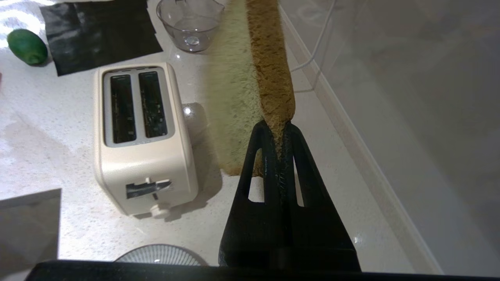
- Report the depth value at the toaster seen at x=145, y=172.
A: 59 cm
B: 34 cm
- B: 34 cm
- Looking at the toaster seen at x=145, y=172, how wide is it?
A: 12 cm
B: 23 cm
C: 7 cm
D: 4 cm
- A: 12 cm
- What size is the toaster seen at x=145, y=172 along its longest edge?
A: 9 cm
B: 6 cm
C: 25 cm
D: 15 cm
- C: 25 cm
